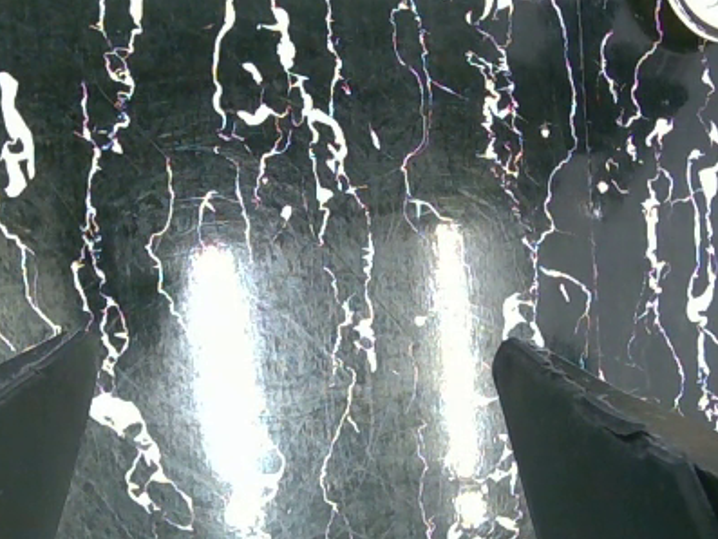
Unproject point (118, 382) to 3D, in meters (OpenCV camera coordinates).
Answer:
(-0.109, 0.051, 0.311)

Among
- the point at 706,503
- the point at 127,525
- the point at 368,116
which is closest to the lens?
the point at 706,503

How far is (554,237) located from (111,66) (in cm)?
24.9

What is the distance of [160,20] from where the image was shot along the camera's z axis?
31.2 centimetres

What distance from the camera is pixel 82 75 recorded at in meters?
0.300

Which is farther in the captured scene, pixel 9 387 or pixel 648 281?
pixel 648 281

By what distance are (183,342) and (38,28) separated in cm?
15.2

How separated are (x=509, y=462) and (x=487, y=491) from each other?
0.065ft

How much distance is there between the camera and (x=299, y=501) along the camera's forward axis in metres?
0.347

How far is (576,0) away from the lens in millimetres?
401

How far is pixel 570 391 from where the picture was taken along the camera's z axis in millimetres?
115

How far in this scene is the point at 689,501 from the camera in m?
0.081

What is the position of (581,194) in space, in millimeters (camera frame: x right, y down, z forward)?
(124, -42, 406)

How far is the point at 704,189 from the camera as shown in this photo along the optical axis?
1.451 ft

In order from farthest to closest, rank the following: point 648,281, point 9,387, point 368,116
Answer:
point 648,281
point 368,116
point 9,387

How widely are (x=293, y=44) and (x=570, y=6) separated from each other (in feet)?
0.544

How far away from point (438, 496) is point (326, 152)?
18.9cm

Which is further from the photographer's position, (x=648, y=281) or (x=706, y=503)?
(x=648, y=281)

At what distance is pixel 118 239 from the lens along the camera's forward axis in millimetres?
309

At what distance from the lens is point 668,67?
0.428 m

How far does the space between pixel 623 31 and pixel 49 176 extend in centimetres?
32.4

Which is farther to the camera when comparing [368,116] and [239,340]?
[368,116]

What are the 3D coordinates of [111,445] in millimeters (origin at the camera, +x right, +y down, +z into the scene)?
(-112, 80, 311)
